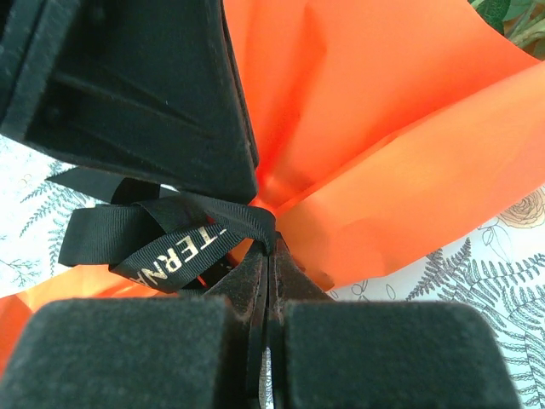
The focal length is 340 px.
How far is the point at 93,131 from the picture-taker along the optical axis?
4.00 inches

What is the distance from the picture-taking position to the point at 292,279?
0.315ft

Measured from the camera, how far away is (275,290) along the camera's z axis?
87 millimetres

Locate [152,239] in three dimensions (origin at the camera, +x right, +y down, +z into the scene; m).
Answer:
(-0.056, 0.017, 0.155)

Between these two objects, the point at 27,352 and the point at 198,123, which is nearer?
the point at 27,352

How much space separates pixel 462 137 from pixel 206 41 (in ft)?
0.404

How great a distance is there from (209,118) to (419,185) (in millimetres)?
103

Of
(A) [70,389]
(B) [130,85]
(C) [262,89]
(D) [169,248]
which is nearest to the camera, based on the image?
(A) [70,389]

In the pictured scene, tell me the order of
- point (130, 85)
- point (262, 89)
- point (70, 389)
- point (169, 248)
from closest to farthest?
point (70, 389) → point (130, 85) → point (169, 248) → point (262, 89)

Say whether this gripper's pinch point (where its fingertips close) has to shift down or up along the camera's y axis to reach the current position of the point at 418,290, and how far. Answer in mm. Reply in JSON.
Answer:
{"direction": "down", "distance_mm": 36}

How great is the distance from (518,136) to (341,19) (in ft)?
0.341

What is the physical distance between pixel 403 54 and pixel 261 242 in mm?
131

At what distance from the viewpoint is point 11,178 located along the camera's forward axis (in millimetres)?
264

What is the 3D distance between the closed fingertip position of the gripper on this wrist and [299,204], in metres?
0.026

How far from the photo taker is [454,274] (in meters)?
0.212

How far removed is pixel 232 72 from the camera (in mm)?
101

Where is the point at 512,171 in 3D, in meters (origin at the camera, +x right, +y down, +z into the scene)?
(0.116, -0.015, 0.161)

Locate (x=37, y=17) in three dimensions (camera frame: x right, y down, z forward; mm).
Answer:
(-50, -40, 71)

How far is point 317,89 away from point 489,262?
6.13 inches

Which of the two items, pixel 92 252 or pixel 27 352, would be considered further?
pixel 92 252

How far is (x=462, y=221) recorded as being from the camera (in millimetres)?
165

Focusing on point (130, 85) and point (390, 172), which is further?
point (390, 172)

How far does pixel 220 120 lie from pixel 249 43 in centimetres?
9.1

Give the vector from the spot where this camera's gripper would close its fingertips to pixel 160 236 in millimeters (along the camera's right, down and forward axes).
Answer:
(-52, -4, 8)

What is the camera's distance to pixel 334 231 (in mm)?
159

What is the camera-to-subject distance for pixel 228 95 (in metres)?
0.103

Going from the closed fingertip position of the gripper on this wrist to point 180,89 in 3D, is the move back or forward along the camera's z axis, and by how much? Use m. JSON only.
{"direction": "back", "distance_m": 0.050}
